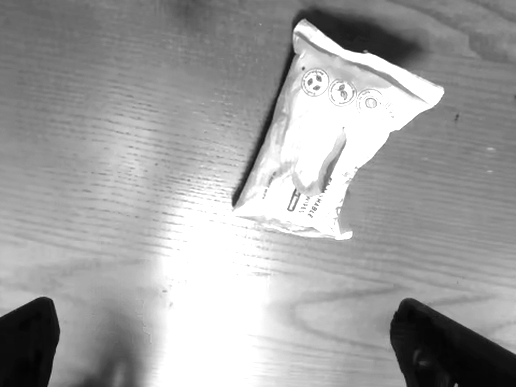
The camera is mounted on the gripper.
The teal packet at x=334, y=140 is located 12.9 centimeters from the end effector's fingertips.
